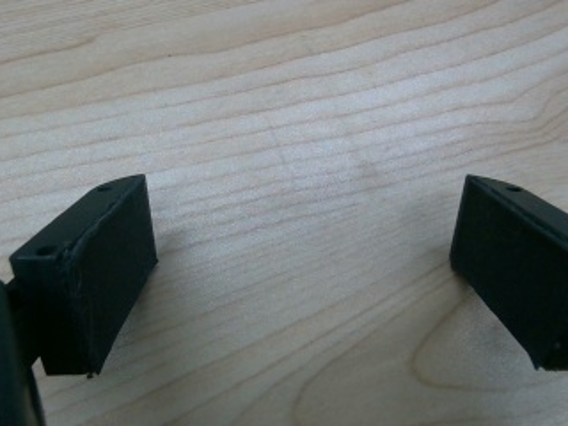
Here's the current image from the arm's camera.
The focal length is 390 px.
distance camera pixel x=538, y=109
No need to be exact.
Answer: Maybe 130 millimetres.
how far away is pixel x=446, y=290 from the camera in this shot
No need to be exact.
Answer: Somewhere near 107 millimetres.
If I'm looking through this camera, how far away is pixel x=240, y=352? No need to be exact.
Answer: That's 100 millimetres.
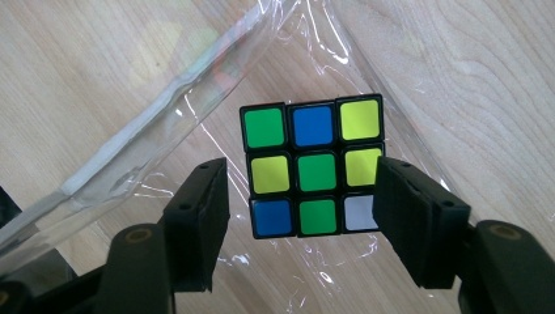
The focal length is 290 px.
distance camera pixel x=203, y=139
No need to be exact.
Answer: Maybe 173 millimetres.
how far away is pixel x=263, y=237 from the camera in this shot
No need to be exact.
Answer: Somewhere near 116 millimetres.
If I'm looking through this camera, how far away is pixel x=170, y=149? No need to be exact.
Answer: That's 176 millimetres.
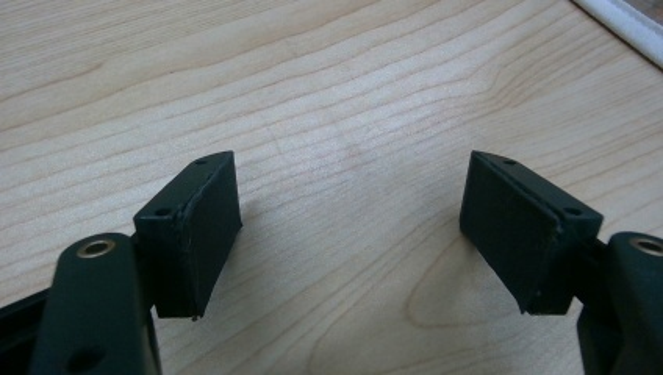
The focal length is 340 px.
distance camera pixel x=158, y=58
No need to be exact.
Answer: Maybe 141 millimetres.
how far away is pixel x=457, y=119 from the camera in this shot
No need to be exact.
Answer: Somewhere near 129 millimetres.
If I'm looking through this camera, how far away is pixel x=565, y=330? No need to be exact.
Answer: That's 100 millimetres.
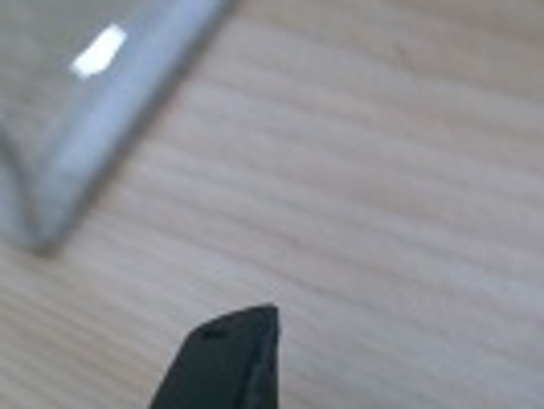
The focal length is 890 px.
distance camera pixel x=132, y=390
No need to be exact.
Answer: Maybe 128 millimetres.
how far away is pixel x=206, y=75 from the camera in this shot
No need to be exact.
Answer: Somewhere near 161 millimetres.
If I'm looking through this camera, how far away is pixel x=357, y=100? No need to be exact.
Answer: That's 154 millimetres.
